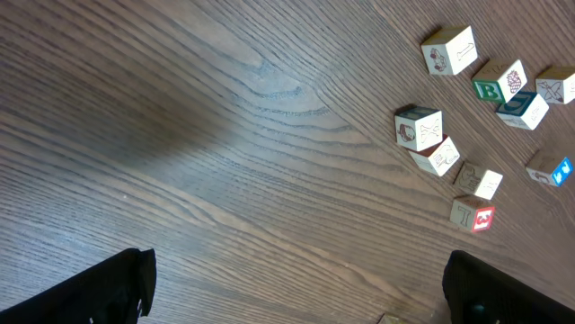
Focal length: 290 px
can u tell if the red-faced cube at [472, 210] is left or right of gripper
Right
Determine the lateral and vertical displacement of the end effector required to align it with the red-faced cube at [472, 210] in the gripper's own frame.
Right by 20.9 cm and down by 12.0 cm
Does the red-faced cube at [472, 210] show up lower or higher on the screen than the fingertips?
Higher
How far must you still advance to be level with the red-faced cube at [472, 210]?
20.2 cm
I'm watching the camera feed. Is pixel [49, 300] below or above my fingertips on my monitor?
Below
